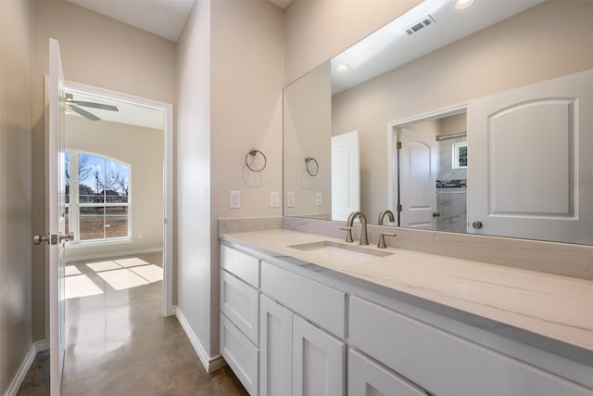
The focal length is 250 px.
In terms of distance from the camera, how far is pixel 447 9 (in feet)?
3.79

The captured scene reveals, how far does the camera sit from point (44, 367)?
1.75m

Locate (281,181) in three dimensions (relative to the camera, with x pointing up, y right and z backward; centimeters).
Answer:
(14, -13, -204)

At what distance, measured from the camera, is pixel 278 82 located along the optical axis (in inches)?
80.2

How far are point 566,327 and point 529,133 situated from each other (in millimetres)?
757

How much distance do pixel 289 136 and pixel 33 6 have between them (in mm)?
2114

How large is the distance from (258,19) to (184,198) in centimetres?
158

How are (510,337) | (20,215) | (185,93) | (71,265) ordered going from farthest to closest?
(71,265)
(185,93)
(20,215)
(510,337)

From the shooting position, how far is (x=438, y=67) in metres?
1.22

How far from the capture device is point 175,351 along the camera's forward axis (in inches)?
75.8

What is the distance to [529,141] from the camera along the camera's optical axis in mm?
937

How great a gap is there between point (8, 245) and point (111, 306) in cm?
155

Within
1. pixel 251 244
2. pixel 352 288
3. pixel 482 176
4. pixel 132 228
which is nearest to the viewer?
pixel 352 288

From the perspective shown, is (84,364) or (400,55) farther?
(84,364)

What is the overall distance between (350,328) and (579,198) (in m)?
0.88

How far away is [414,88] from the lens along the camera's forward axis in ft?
4.32

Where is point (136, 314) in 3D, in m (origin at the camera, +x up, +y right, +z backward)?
(-1.17, -1.60, -2.50)

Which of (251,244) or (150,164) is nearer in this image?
(251,244)

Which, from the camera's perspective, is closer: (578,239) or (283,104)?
(578,239)

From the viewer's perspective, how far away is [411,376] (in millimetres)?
663

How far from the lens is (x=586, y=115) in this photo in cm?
83

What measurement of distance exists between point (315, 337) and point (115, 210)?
556cm

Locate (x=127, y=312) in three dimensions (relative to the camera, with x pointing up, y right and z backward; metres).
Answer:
(-1.17, -1.73, -2.56)
